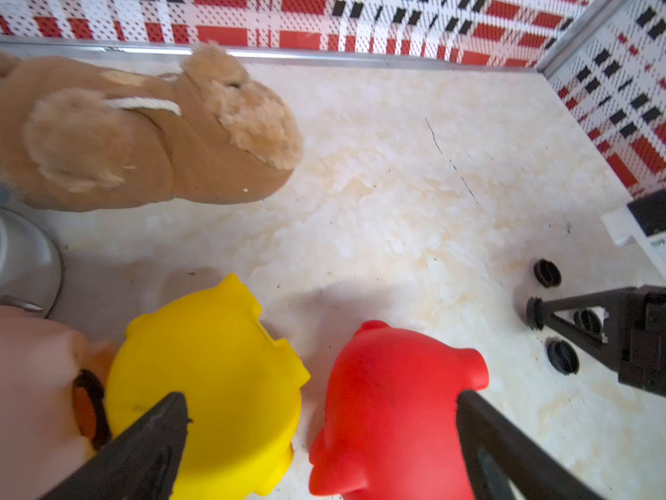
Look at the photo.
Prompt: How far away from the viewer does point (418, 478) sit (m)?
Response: 0.15 m.

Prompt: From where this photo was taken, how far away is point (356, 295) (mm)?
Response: 287 mm.

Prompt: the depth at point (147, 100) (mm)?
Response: 175 mm.

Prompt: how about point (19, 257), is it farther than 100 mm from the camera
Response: Yep.

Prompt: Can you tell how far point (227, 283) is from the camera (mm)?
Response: 164 mm.

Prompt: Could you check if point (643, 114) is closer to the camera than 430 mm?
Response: Nope.

